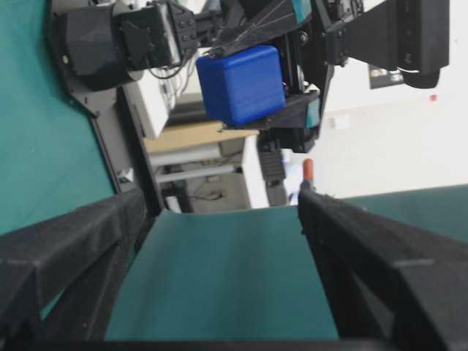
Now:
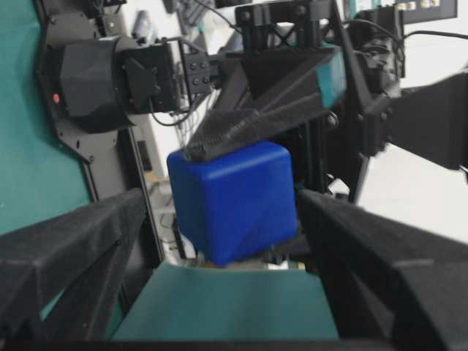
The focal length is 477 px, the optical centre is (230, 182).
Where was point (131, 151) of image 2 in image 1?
[129, 111]
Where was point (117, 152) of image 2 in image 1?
[117, 110]
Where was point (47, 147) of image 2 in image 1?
[60, 103]
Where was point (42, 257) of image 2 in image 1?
on the gripper
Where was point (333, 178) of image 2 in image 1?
[308, 84]
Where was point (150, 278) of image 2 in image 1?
[153, 225]
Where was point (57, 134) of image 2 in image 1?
[68, 90]
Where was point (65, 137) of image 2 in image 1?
[75, 93]
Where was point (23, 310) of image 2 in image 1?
on the gripper
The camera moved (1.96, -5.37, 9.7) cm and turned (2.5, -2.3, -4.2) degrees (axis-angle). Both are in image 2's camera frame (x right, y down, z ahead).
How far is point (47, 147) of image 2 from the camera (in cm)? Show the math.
In image 1: (60, 103)
Lens distortion: small
Without the rotation = (60, 103) rotated by (-2.5, 2.3, 4.2) degrees = (88, 114)
Disparity in x = 88 - 47 = 41 px
Pixels from centre = 88 - 230 = -142 px
Depth = (focal length * move right - pixels from centre * move ahead) / disparity = (477 * 1.96 - (-142) * 9.7) / 41 = (934.92 - (-1377.4)) / 41 = 2312.32 / 41 = 56.4 cm
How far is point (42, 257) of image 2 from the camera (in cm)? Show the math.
In image 1: it moves with the camera, so can't triangulate
Depth by eye ≈ 9.2 cm
